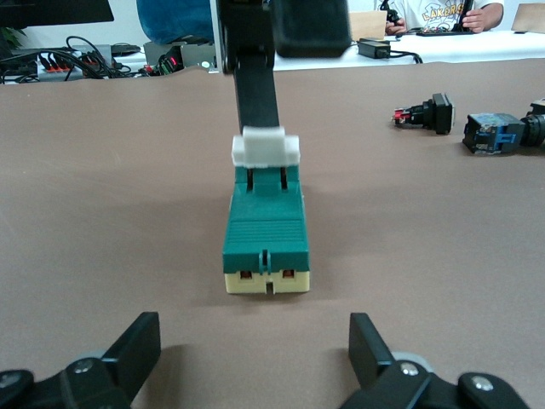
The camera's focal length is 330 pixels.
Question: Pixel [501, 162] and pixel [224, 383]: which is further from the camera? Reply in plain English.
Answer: The more distant is pixel [501, 162].

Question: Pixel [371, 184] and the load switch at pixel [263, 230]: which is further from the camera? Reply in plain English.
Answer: The more distant is pixel [371, 184].

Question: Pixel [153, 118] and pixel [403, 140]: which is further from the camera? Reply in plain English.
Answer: The more distant is pixel [153, 118].

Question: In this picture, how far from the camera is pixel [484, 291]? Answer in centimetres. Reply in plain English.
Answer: I'd say 17.3 cm.

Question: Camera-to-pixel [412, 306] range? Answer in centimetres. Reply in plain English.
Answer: Maybe 16.7 cm.

